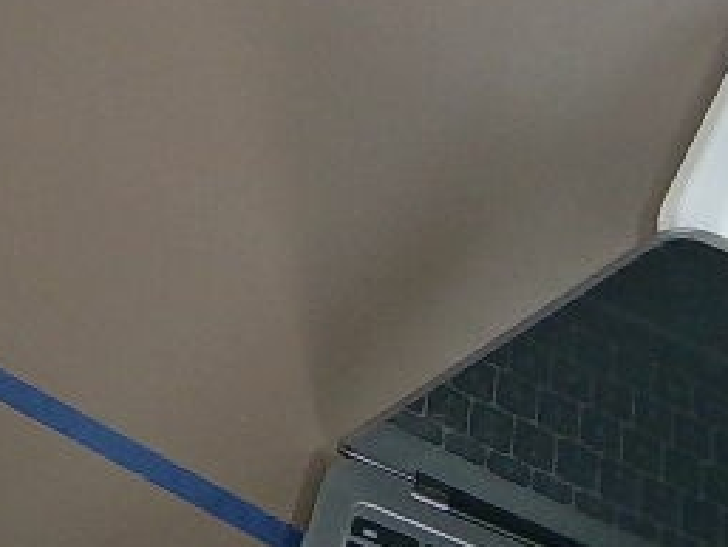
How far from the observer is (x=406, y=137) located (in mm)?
546

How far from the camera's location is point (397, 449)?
1.606 ft

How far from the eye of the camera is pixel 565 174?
570 millimetres

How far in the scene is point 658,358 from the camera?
1.279 feet

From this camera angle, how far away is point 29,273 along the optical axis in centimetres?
47.6

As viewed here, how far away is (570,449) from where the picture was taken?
0.456 meters

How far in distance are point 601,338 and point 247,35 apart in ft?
0.709

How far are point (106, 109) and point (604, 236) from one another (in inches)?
8.53

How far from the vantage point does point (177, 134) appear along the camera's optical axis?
0.509 metres

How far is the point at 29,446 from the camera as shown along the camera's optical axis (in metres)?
0.464

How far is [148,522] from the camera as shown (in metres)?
0.474

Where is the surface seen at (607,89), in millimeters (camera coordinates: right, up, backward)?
(106, 81, -587)

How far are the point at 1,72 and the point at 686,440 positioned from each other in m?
0.276

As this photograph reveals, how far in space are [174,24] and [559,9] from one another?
176mm

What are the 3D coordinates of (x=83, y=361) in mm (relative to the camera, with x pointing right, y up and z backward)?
(-102, -32, -477)

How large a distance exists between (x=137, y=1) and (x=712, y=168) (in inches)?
10.11

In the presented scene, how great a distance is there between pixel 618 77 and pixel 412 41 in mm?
97

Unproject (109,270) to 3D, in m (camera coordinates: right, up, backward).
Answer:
(-0.095, 0.001, -0.488)
